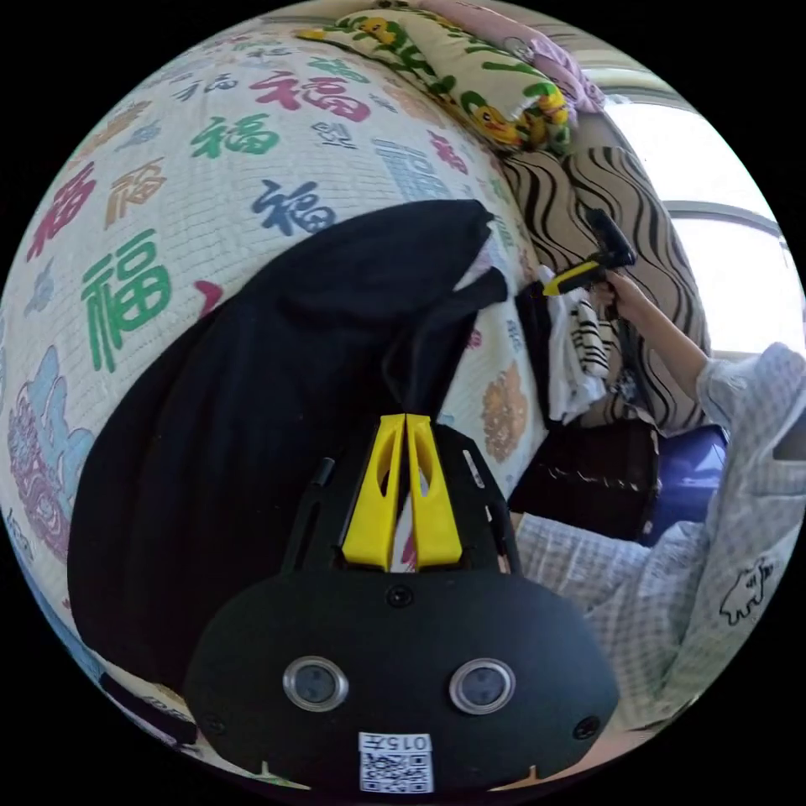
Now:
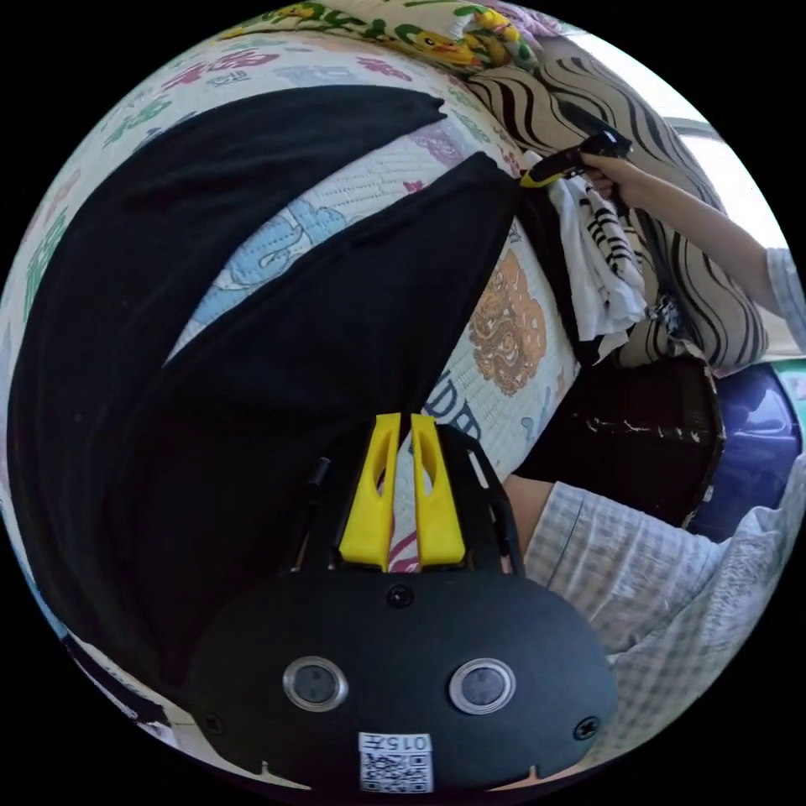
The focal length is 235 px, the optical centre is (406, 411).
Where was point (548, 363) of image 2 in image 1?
[526, 436]
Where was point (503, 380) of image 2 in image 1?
[497, 454]
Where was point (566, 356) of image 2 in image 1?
[538, 428]
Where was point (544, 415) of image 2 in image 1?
[520, 471]
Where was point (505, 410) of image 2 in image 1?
[497, 473]
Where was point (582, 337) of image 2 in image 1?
[552, 417]
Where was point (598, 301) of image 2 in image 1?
[567, 391]
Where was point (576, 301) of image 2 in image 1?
[551, 391]
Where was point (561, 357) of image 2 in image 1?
[535, 429]
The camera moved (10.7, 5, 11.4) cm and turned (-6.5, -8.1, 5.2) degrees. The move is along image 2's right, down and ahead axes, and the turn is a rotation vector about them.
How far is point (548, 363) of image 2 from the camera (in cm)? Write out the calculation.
In image 1: (526, 436)
Lens distortion: too large to triangulate
Depth ≈ 31.2 cm
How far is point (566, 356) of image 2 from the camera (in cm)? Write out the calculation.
In image 1: (538, 428)
Lens distortion: too large to triangulate
Depth ≈ 35.8 cm
